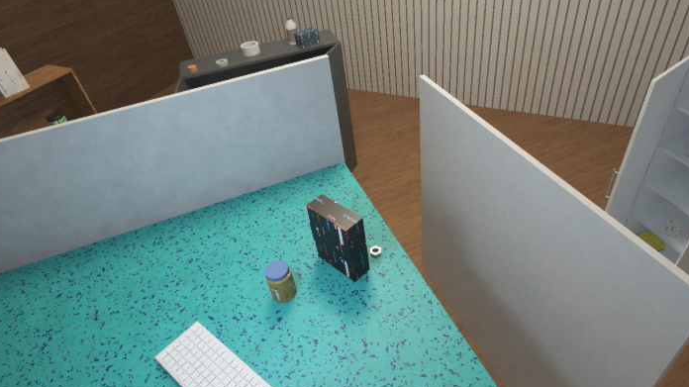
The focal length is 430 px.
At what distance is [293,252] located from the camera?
1348 millimetres

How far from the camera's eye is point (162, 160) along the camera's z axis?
1.445 meters

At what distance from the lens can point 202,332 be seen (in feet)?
3.774

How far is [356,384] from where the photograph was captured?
99.9cm

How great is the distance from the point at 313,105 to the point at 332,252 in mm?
563

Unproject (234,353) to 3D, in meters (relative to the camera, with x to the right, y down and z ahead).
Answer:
(-0.276, 0.403, 1.093)

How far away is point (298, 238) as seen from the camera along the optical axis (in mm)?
1395

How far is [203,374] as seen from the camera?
1.055 m

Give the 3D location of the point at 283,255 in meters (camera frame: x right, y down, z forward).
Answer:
(-0.188, 0.194, 1.344)

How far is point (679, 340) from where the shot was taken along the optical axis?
85.1 cm

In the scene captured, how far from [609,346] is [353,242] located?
27.72 inches

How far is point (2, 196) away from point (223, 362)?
2.836 feet

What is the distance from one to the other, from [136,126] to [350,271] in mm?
791

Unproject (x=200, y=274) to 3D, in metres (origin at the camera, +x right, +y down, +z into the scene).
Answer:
(-0.436, 0.247, 1.330)

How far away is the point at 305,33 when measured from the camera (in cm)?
249.1

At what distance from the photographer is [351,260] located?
1.169m
